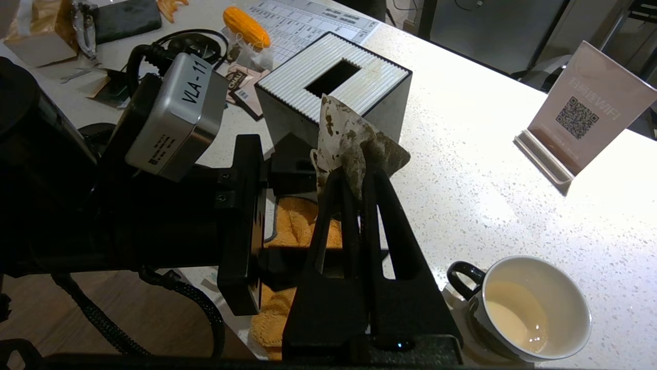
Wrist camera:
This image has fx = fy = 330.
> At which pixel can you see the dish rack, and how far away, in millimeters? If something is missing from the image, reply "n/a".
n/a
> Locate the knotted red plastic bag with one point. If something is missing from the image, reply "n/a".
n/a
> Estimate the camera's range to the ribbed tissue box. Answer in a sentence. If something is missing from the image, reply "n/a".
The ribbed tissue box has a depth from the camera of 398 millimeters.
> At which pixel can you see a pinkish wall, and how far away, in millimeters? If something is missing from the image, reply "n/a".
n/a
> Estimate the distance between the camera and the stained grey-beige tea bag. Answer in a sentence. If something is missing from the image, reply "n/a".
The camera sees the stained grey-beige tea bag at a depth of 113 millimeters.
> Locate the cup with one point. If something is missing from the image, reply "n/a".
534,308
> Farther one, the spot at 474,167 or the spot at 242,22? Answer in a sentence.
Of the spot at 474,167 and the spot at 242,22, the one farther from the camera is the spot at 242,22.
